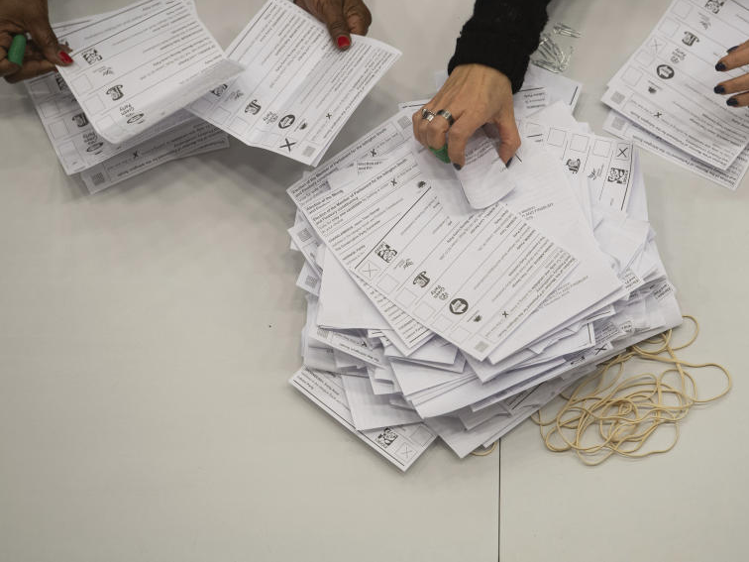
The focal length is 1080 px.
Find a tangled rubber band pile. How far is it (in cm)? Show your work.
Pixel: (627, 403)
Endpoints: (482, 453), (718, 364)
Span in pixels = √((718 - 482)² + (453 - 364)²) = 252 px
Physical span ≈ 30.0 cm
Depth = focal length · physical span / span in pixels = 1080 · 30.0 / 252 = 128.6 cm
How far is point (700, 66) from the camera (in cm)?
138.5
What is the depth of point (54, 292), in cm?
134.1
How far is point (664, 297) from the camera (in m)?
1.296
